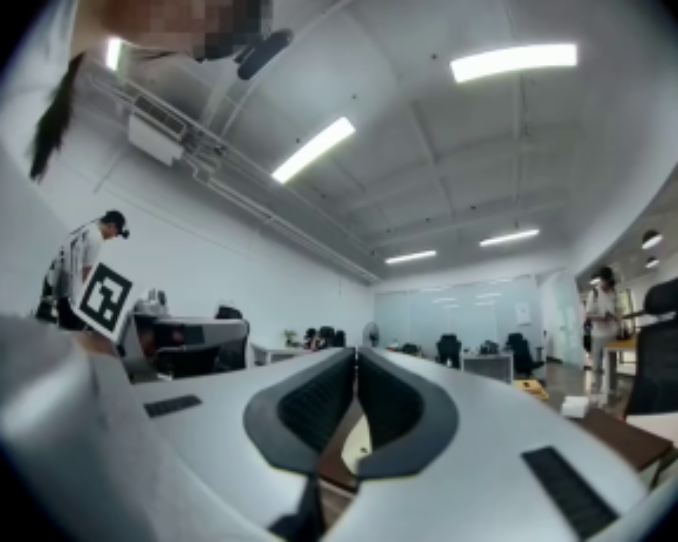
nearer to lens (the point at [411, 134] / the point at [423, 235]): point at [411, 134]
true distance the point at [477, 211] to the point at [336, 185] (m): 3.14
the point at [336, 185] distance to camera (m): 3.24
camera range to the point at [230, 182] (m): 2.36
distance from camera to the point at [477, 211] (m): 3.05
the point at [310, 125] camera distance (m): 2.07
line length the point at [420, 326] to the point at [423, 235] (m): 2.37
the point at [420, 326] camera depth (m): 4.20
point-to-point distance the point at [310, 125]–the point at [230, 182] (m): 1.49
